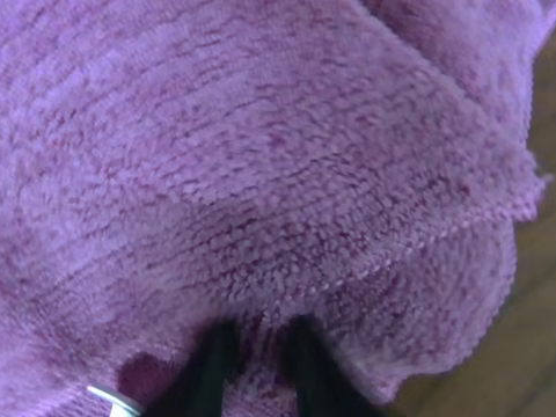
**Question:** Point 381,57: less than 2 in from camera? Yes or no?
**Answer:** no

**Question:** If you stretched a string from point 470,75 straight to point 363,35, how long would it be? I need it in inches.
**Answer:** 1.2 in

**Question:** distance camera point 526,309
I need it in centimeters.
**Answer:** 11.5 cm

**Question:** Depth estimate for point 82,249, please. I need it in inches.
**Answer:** 3.5 in

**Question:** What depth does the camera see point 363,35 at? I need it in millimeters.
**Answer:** 81 mm

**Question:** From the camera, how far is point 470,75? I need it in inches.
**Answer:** 3.6 in

